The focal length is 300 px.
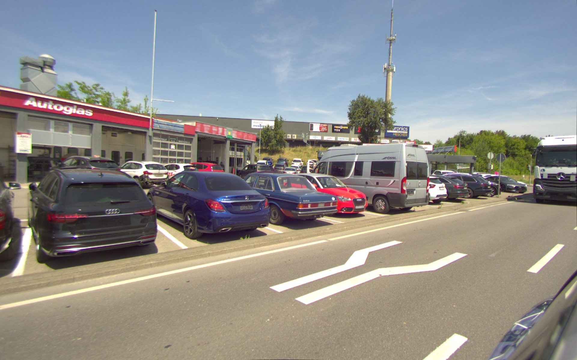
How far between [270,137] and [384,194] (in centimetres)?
5656

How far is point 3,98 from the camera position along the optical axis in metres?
14.6

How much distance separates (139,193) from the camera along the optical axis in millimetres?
5363

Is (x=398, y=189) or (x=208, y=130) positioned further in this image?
(x=208, y=130)

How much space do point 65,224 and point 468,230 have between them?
356 inches

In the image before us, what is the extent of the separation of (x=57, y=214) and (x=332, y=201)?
6320 mm

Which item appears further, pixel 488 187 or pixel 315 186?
pixel 488 187

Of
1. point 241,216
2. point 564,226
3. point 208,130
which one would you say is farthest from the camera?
point 208,130

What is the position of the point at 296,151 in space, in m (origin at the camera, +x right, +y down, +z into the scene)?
(2.82, -5.79, 70.03)

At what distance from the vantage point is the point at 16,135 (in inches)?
593

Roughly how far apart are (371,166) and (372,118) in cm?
5244

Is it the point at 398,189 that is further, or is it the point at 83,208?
the point at 398,189

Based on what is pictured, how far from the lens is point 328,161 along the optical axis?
13.8 meters

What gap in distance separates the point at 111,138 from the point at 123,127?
6381 millimetres

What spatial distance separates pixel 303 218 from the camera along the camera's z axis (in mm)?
8266

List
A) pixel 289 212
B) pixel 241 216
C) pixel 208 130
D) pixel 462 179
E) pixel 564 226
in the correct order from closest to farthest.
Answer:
pixel 241 216, pixel 289 212, pixel 564 226, pixel 462 179, pixel 208 130

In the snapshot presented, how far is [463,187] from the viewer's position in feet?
55.0

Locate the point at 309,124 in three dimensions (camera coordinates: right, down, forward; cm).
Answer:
(660, -1351, 7974)

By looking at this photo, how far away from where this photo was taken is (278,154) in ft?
223

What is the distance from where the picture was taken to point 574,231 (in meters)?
8.26

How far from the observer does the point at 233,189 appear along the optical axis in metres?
6.86

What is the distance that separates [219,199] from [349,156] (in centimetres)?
798

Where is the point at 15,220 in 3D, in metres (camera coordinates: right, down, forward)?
(-4.75, 0.75, 5.27)
